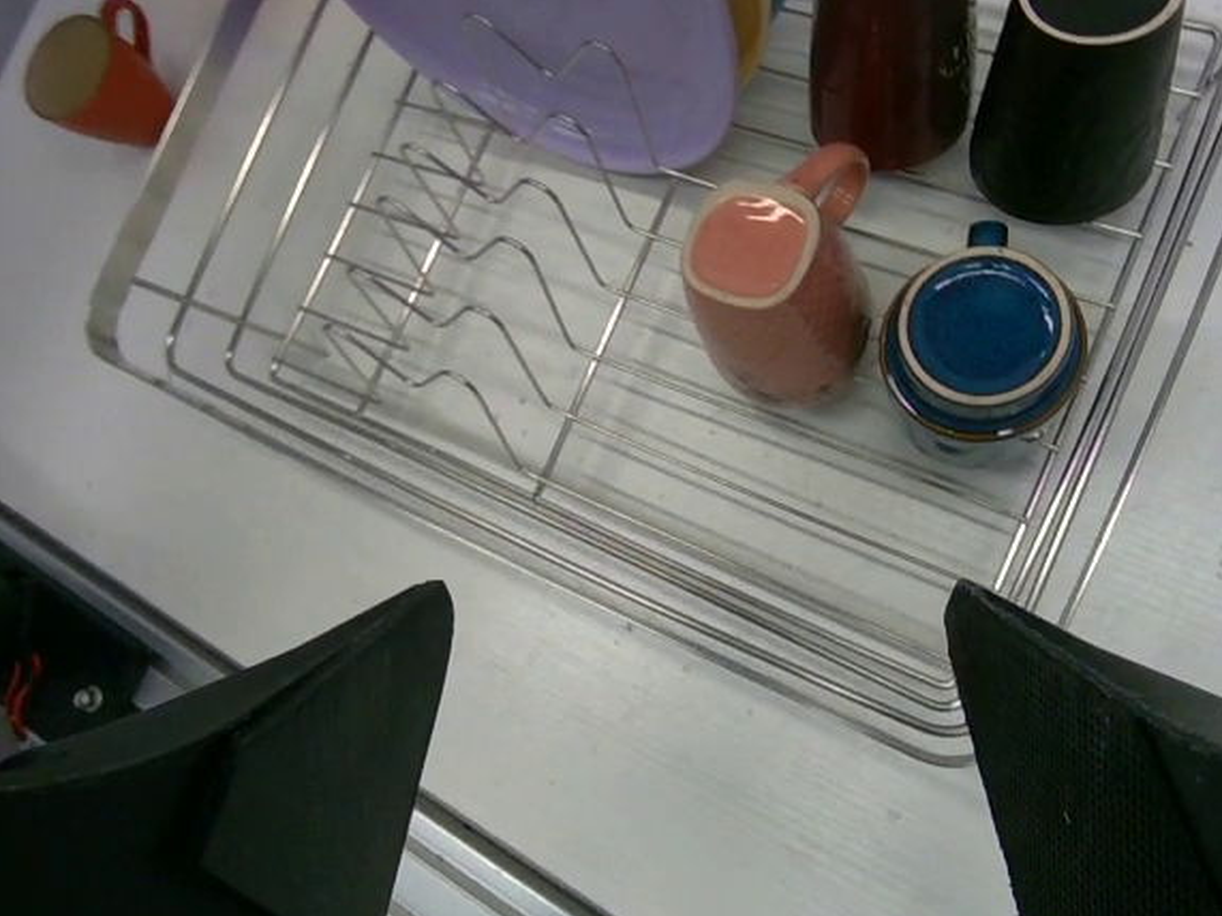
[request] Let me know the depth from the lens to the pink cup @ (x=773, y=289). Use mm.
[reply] Maybe 264 mm.
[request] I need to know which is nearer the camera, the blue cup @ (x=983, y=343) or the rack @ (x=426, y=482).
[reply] The blue cup is closest.
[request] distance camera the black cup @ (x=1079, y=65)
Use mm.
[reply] Close to 261 mm.
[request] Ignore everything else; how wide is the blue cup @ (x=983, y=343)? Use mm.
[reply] I'd say 63 mm.
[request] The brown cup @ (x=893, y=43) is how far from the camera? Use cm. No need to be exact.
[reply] Close to 29 cm.
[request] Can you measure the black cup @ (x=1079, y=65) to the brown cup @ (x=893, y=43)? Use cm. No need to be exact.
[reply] Roughly 6 cm in a straight line.
